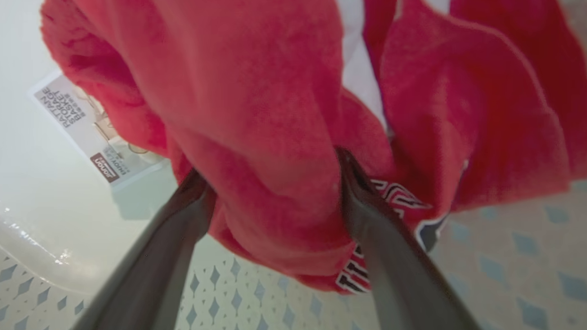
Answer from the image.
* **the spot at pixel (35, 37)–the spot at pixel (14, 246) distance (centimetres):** 11.2
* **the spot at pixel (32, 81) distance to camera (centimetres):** 12.1
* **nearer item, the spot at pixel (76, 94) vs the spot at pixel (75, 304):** spot at pixel (76, 94)
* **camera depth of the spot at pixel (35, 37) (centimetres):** 11.1
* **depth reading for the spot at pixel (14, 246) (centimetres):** 13.7
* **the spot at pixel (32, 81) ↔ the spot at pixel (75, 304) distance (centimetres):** 12.8
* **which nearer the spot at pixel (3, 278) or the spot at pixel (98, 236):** spot at pixel (3, 278)
